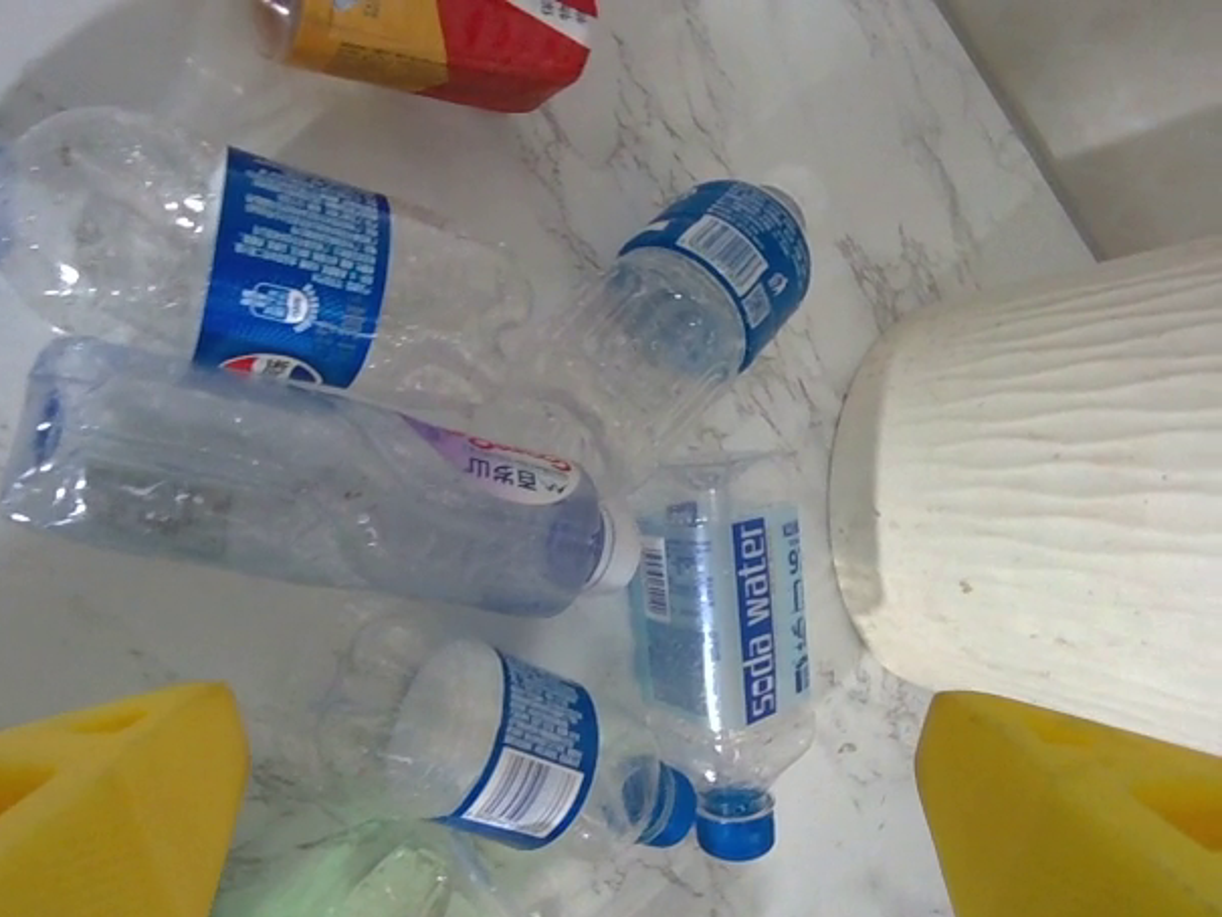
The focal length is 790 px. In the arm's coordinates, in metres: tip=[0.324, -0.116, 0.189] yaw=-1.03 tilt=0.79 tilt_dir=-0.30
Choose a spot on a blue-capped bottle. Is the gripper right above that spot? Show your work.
Blue-capped bottle: at (613, 374)
Going straight down, the gripper lands at: (259, 580)
Offset right in the picture ≈ 0.138 m
Offset up in the picture ≈ 0.066 m
Picture right, in the arm's axes = (cos(yaw), sin(yaw)) = (cos(-1.03), sin(-1.03)) = (0.515, -0.857)
Picture up, in the arm's axes = (-sin(yaw), cos(yaw)) = (0.857, 0.515)
Move = offset right × picture right + offset up × picture up = 0.138 × (0.515, -0.857) + 0.066 × (0.857, 0.515) = (0.128, -0.084) m
Target = tip + move = (0.324, -0.116) + (0.128, -0.084) = (0.452, -0.200) m
Length of the move = √(0.128² + (-0.084)²) = 0.153 m
Lined up (within 0.02 m)? 0.153 ≥ 0.02, so no
